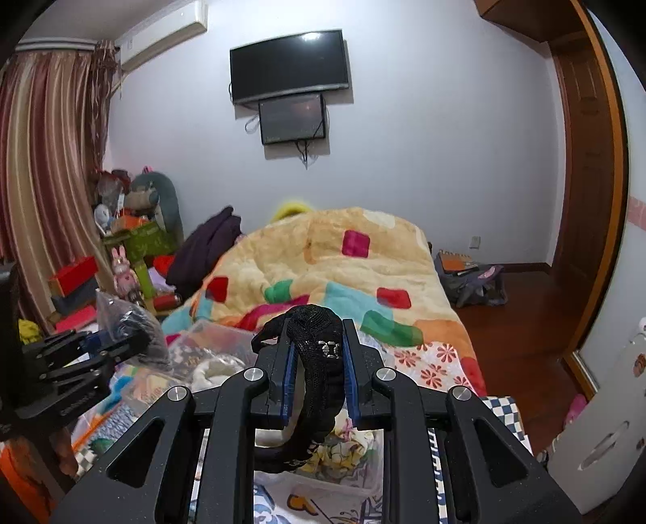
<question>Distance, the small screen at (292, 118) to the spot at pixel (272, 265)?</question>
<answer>1.00 m</answer>
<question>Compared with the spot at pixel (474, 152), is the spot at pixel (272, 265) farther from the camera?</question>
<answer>No</answer>
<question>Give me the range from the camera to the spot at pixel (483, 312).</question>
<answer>1.22 m</answer>
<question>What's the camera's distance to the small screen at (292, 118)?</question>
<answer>1.28 m</answer>
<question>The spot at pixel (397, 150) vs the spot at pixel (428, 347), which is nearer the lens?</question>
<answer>The spot at pixel (428, 347)</answer>
